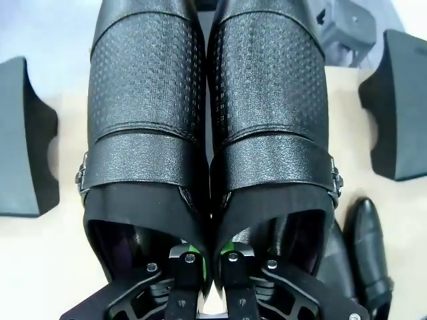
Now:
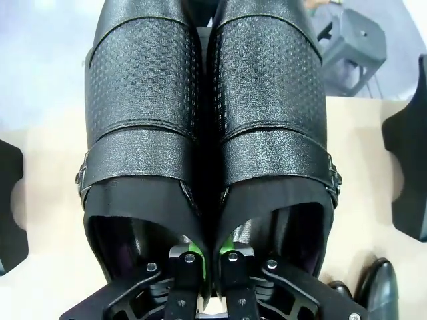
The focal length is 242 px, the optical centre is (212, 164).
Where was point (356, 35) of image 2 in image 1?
[348, 21]
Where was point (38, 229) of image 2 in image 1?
[70, 178]
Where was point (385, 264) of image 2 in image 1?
[366, 201]
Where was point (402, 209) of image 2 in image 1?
[379, 155]
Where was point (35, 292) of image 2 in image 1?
[63, 238]
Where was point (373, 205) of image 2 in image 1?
[353, 153]
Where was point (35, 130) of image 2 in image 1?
[69, 96]
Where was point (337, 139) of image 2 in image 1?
hidden
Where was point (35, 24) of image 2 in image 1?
[40, 15]
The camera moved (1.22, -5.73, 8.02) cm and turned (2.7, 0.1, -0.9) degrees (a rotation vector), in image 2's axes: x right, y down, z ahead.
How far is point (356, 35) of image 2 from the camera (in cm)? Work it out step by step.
Match in image 1: (348, 21)
Lens distortion: too large to triangulate
Depth by eye ~ 85.8 cm
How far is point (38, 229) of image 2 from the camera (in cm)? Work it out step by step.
Match in image 1: (70, 178)
Lens distortion: too large to triangulate
Depth by eye ~ 27.7 cm
